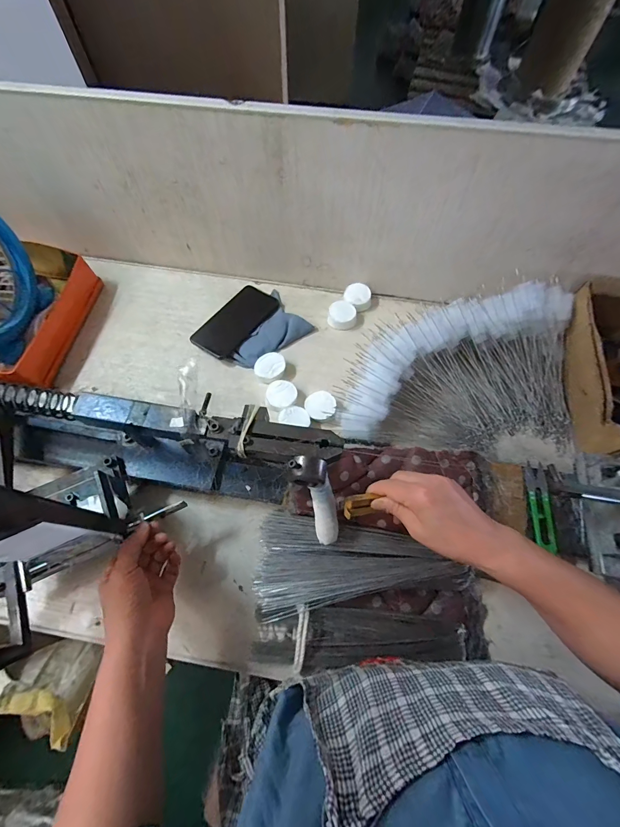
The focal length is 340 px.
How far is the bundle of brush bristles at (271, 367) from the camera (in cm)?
54.5
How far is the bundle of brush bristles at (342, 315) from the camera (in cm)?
59.5
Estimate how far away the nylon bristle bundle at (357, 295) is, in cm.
61.0
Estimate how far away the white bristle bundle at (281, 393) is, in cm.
52.4
